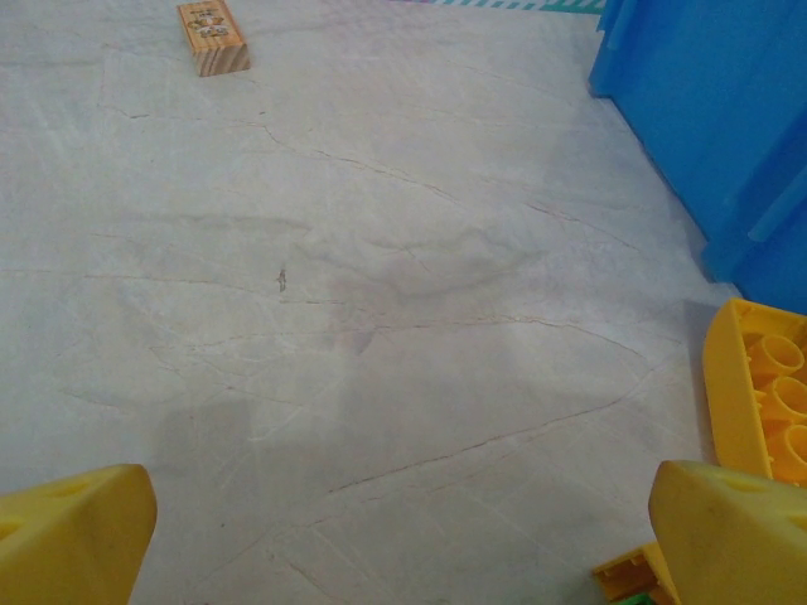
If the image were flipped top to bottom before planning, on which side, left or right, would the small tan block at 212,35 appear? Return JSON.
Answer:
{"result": "left"}
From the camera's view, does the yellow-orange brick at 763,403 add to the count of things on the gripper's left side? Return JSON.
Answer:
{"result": "no"}
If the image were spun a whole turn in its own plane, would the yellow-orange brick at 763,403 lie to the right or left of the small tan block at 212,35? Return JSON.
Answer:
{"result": "right"}
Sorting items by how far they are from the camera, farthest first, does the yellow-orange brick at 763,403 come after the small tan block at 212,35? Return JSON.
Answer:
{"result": "yes"}
